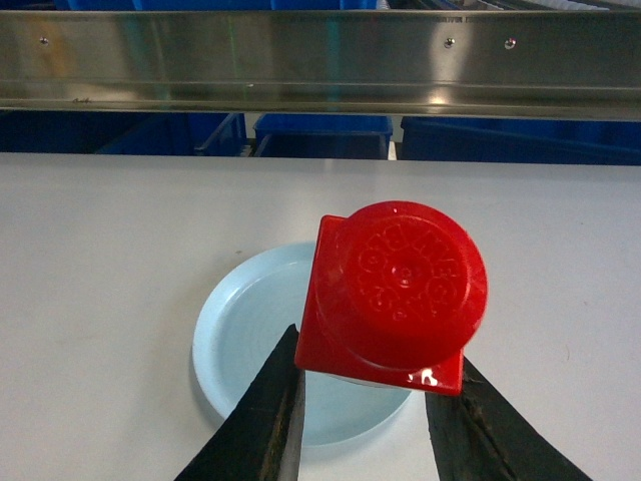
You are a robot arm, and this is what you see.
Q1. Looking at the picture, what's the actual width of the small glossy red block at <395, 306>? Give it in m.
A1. The small glossy red block at <395, 306>: about 0.033 metres.

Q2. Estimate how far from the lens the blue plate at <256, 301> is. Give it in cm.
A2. Approximately 34.8 centimetres.

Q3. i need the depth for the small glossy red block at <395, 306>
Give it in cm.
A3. It's 6.2 centimetres away.

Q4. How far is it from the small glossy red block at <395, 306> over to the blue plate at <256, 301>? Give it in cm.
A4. The distance is about 29.8 centimetres.

